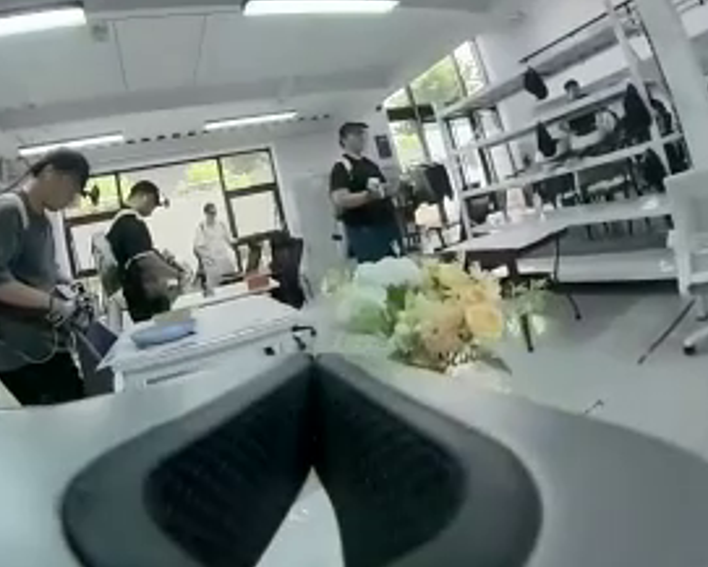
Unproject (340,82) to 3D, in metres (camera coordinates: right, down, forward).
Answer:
(-0.125, -2.391, 4.275)

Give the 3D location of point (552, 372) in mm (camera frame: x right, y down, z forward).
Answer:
(1030, 501, 2044)

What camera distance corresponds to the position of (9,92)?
2.50 metres

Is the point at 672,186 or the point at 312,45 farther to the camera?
the point at 312,45

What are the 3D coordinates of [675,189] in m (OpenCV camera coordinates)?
(1.357, -0.299, 1.397)

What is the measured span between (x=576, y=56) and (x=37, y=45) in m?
4.16

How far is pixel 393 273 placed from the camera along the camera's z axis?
19.19 inches

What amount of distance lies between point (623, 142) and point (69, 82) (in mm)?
4538

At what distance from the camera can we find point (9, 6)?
1.47m

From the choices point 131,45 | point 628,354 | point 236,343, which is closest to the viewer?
point 236,343

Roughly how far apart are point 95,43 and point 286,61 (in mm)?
1958

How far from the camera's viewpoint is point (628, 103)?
2062 millimetres

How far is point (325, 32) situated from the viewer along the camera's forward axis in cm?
316.1

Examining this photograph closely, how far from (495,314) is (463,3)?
147.47 inches

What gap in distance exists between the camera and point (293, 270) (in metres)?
3.70

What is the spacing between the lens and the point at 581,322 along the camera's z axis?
2472 millimetres

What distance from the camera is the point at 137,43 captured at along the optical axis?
8.039ft

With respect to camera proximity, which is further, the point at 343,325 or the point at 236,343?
the point at 236,343

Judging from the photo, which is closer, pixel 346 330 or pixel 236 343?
pixel 346 330

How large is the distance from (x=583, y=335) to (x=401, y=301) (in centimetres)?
225.2

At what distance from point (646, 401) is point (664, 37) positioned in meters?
2.35

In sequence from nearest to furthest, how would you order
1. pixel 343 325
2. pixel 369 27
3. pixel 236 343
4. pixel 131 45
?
pixel 343 325
pixel 236 343
pixel 131 45
pixel 369 27

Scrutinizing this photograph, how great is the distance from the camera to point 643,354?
184.0 cm
